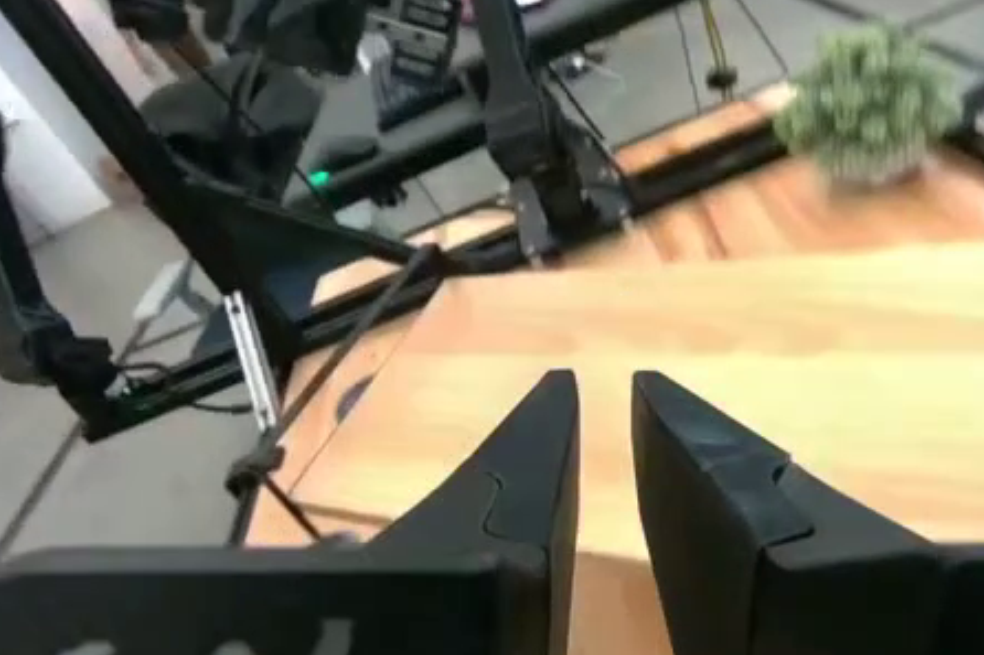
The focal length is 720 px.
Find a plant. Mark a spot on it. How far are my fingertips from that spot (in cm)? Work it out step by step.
Where the fingertips would meet: pixel (610, 396), depth ≈ 10.9 cm
Plant: pixel (863, 91), depth ≈ 58.9 cm
Forward = object depth - fingertip depth = 58.9 - 10.9 = 48.0 cm
Right of the fingertips ≈ 25.5 cm
Down from the fingertips ≈ -16.8 cm
Total distance = sqrt(forward^2 + right^2 + down^2) = sqrt(48.0^2 + 25.5^2 + (-16.8)^2) = 56.9 cm
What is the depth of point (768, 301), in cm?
38.5
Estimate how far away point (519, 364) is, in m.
0.42
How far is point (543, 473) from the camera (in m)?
0.07
